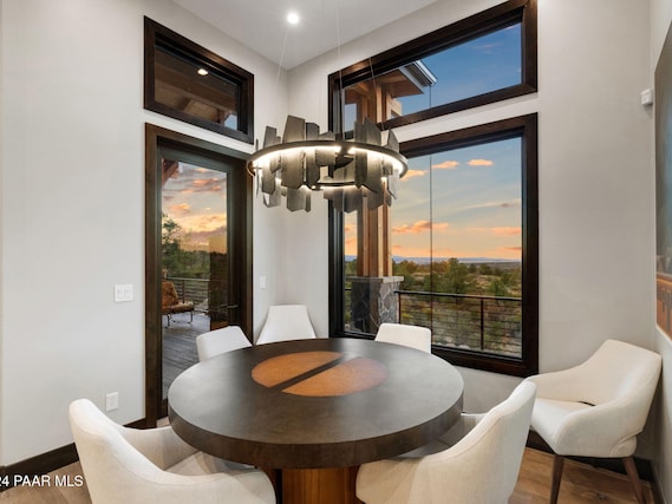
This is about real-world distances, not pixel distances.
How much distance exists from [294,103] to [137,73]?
1.68 m

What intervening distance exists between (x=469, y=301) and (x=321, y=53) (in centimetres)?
300

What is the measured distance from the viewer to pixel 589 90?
2.28 metres

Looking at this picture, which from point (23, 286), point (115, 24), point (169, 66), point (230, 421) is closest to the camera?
point (230, 421)

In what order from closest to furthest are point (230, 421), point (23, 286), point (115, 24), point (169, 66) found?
point (230, 421) < point (23, 286) < point (115, 24) < point (169, 66)

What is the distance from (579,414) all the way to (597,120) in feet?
6.13

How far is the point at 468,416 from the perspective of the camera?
163cm

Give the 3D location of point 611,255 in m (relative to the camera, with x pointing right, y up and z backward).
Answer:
(1.80, -0.02, -2.20)

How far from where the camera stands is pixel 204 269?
3.39 meters

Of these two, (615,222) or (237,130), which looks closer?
(615,222)

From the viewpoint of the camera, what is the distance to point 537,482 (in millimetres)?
2053

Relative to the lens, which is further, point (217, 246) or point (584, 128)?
point (217, 246)

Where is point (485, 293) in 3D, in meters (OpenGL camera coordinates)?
(1.28, -0.35, -2.89)

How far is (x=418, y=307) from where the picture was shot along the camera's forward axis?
3.24m

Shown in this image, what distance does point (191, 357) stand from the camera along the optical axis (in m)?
3.21

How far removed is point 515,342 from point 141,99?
11.7 ft

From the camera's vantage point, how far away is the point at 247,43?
3574mm

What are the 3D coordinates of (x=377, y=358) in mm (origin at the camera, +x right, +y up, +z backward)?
(250, -636, -2045)

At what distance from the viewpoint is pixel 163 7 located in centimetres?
295

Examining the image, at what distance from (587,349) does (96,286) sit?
3445 mm

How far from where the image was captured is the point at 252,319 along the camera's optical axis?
360 centimetres

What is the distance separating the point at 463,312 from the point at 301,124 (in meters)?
2.14
